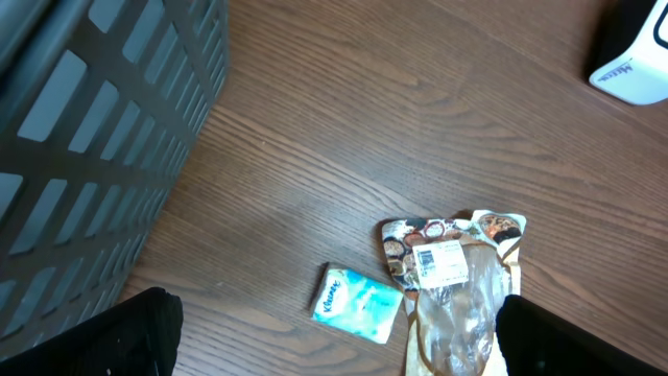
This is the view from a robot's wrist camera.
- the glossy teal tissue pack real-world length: 0.077 m.
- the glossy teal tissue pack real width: 0.051 m.
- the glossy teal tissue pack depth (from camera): 0.309 m.
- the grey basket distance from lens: 0.158 m.
